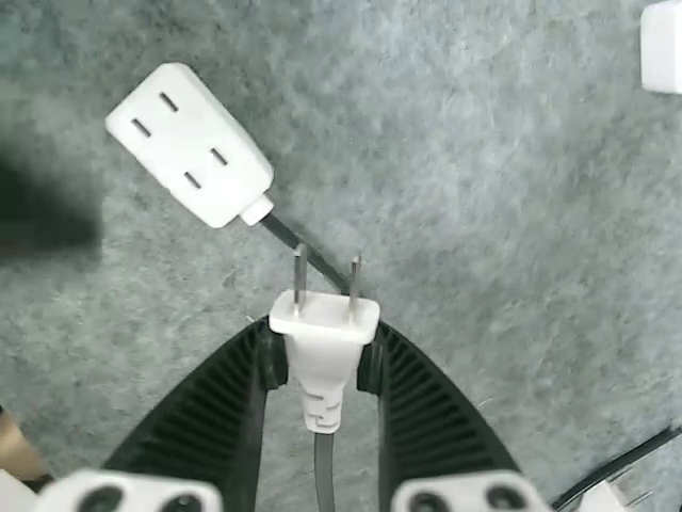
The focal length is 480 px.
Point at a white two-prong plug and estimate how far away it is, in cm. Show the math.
Location: (327, 328)
Edges: (270, 319), (360, 354)
Size in pixels = √((360 − 270)² + (354 − 319)²) = 97 px
True size ≈ 2.4 cm
Distance = focal length × true size ÷ size in pixels = 480 × 2.4 ÷ 97 = 11.9 cm
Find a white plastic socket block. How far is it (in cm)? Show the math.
Location: (172, 123)
Edges: (164, 186), (233, 119)
Size in pixels = √((233 − 164)² + (186 − 119)²) = 96 px
True size ≈ 3.2 cm
Distance = focal length × true size ÷ size in pixels = 480 × 3.2 ÷ 96 = 16.0 cm
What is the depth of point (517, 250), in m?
0.203
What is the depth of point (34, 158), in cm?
17.1
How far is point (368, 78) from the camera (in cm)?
17.4
